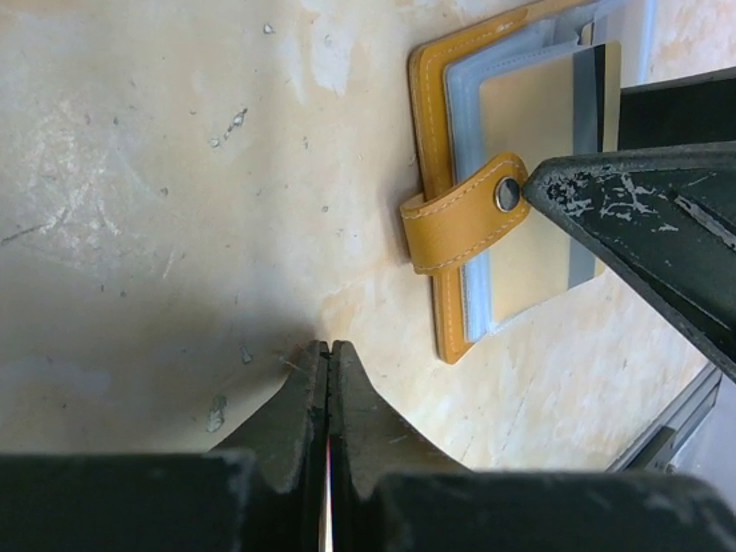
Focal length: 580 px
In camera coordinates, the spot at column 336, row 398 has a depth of 106 millimeters.
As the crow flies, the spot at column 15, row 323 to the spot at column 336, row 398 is 57 millimeters.
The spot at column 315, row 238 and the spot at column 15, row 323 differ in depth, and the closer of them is the spot at column 15, row 323.
